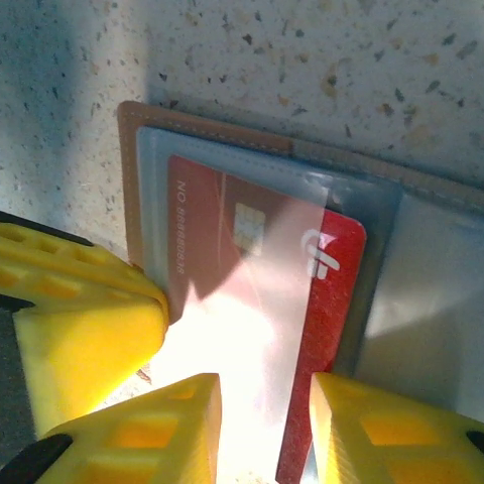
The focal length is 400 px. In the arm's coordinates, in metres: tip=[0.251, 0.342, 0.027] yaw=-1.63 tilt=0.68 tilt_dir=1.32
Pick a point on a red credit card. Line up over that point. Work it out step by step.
Red credit card: at (336, 282)
Where the gripper would land: (282, 378)
Error right in the picture: about 0.014 m
Error up in the picture: about 0.031 m
Picture right, in the arm's axes = (cos(yaw), sin(yaw)) = (cos(-1.63), sin(-1.63)) = (-0.059, -0.998)
Picture up, in the arm's axes = (-sin(yaw), cos(yaw)) = (0.998, -0.059)
Move = error right * picture right + error up * picture up = 0.014 * (-0.059, -0.998) + 0.031 * (0.998, -0.059) = (0.030, -0.016) m
Target = tip + move = (0.251, 0.342) + (0.030, -0.016) = (0.281, 0.326) m
Length of the move = sqrt(0.030^2 + (-0.016)^2) = 0.034 m
Lined up before moving (within 0.02 m)? 0.034 >= 0.02, so no
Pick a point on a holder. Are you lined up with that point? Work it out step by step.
Holder: at (130, 171)
Where the gripper would land: (282, 378)
Error right in the picture: about -0.059 m
Error up in the picture: about 0.046 m
Picture right, in the arm's axes = (cos(yaw), sin(yaw)) = (cos(-1.63), sin(-1.63)) = (-0.059, -0.998)
Picture up, in the arm's axes = (-sin(yaw), cos(yaw)) = (0.998, -0.059)
Move = error right * picture right + error up * picture up = -0.059 * (-0.059, -0.998) + 0.046 * (0.998, -0.059) = (0.049, 0.056) m
Target = tip + move = (0.251, 0.342) + (0.049, 0.056) = (0.300, 0.398) m
Length of the move = sqrt(0.049^2 + 0.056^2) = 0.074 m
Lined up (within 0.02 m)? 0.074 >= 0.02, so no
